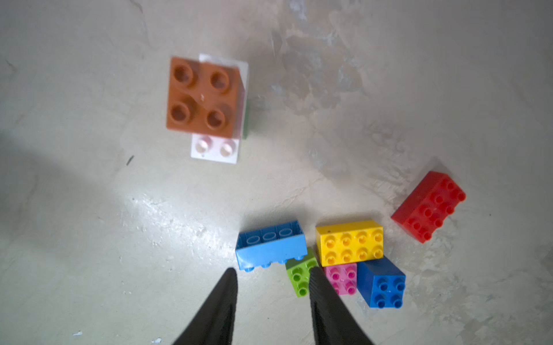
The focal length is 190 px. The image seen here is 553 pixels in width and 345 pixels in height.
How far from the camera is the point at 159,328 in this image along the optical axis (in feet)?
0.708

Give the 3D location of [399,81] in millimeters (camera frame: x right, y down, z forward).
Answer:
(128, -85, 197)

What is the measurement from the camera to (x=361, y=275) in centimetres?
20.0

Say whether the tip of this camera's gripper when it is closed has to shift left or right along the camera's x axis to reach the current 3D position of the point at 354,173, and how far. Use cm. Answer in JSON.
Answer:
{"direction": "right", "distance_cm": 8.6}

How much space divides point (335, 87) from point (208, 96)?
14.4cm

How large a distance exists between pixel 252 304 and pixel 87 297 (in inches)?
6.83

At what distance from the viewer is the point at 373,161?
0.675 ft

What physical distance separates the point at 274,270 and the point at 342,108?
178 mm

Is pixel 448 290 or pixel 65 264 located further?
pixel 448 290

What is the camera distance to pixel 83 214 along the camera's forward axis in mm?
192

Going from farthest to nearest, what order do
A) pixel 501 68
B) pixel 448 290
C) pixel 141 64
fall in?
pixel 448 290 → pixel 501 68 → pixel 141 64

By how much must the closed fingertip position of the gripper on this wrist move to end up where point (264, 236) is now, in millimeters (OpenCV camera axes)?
(-9, 11, 98)

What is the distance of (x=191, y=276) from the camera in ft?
0.692

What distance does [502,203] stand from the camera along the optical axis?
0.223m

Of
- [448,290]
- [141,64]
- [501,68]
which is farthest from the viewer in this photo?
[448,290]

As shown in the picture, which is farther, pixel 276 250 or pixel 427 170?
pixel 427 170

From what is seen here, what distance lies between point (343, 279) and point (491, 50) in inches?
10.58

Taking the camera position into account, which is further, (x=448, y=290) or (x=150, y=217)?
(x=448, y=290)

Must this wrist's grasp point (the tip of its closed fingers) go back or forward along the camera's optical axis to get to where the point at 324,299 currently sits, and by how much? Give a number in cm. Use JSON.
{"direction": "back", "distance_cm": 2.2}

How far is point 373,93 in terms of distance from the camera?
0.197 meters

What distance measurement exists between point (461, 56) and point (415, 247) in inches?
7.71

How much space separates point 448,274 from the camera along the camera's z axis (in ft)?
0.774

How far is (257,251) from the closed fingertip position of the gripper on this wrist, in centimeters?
8.5

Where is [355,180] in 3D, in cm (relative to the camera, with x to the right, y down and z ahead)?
(8.7, 0.9, 20.7)

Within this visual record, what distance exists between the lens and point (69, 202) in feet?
0.622

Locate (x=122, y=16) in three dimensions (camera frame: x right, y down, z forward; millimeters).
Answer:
(-134, -128, 172)

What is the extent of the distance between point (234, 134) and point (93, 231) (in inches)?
7.91
